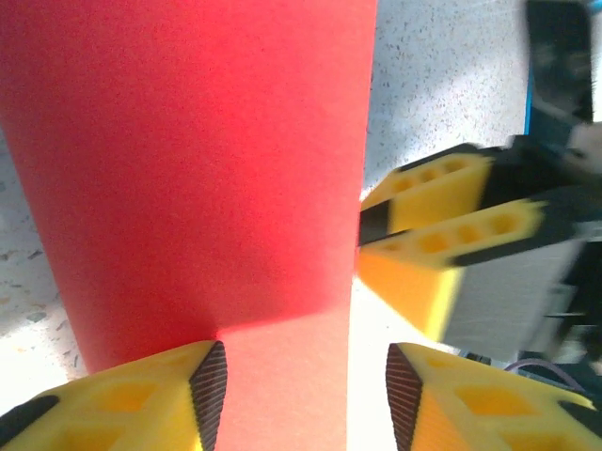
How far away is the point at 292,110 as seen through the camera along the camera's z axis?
0.269 feet

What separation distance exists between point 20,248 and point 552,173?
0.179m

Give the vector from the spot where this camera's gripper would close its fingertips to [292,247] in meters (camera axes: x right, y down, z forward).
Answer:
(-0.004, -0.028, 0.001)

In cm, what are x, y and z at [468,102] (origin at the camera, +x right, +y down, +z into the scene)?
(14.9, -10.9, 32.3)

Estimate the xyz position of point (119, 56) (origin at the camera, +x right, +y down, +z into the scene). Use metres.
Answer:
(-0.034, -0.032, 0.069)

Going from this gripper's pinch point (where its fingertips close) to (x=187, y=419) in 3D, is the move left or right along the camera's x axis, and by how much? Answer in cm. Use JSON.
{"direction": "left", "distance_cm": 2.2}

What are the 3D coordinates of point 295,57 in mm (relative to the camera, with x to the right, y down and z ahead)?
(-1, -36, 78)

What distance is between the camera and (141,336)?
9.3 cm

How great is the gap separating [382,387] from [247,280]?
0.225 meters

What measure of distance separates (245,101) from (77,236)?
0.157 feet

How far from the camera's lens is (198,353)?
0.080 metres

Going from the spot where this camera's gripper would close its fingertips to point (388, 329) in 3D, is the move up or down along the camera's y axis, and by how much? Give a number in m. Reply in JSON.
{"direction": "down", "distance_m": 0.042}

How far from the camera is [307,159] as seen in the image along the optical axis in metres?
0.087

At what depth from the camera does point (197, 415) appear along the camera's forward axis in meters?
0.070

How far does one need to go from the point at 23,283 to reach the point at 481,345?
0.479 feet

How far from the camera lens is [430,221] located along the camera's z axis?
0.524ft

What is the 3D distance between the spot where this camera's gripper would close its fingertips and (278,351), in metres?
0.015

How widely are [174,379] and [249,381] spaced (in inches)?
1.69

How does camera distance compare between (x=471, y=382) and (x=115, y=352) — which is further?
(x=115, y=352)

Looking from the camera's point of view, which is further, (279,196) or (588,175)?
(588,175)

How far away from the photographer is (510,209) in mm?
124

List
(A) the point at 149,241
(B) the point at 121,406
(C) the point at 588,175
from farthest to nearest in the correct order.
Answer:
1. (C) the point at 588,175
2. (A) the point at 149,241
3. (B) the point at 121,406

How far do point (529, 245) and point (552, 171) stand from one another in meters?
0.050

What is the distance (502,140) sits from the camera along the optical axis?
1.388ft

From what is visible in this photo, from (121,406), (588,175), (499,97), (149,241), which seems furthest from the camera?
(499,97)

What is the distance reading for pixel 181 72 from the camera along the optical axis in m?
0.073

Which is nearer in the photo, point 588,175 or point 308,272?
point 308,272
